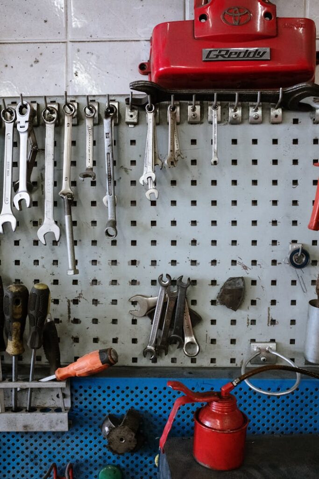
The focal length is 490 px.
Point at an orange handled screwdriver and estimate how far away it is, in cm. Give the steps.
Location: (86, 365)
Edges: (40, 380), (117, 353)
Span in pixels = √((117 - 40)² + (380 - 353)²) = 82 px
True span ≈ 14.3 cm
Depth = focal length × true span / span in pixels = 490 × 14.3 / 82 = 85.5 cm
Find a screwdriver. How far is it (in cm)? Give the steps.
Location: (15, 326)
Edges: (13, 411), (16, 284)
Span in pixels = √((16 - 13)² + (411 - 284)²) = 127 px
True span ≈ 23.0 cm
Depth = focal length × true span / span in pixels = 490 × 23.0 / 127 = 88.7 cm
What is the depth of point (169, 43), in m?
0.873
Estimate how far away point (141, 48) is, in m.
1.003
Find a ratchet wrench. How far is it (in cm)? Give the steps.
Location: (50, 176)
Edges: (46, 243), (50, 106)
Span in pixels = √((50 - 46)² + (243 - 106)²) = 137 px
True span ≈ 25.5 cm
Depth = focal length × true span / span in pixels = 490 × 25.5 / 137 = 91.2 cm
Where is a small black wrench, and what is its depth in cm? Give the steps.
Location: (180, 312)
Edges: (178, 346), (181, 276)
Span in pixels = √((181 - 178)² + (346 - 276)²) = 70 px
True span ≈ 13.4 cm
Depth = focal length × true span / span in pixels = 490 × 13.4 / 70 = 93.8 cm
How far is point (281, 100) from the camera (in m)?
0.902
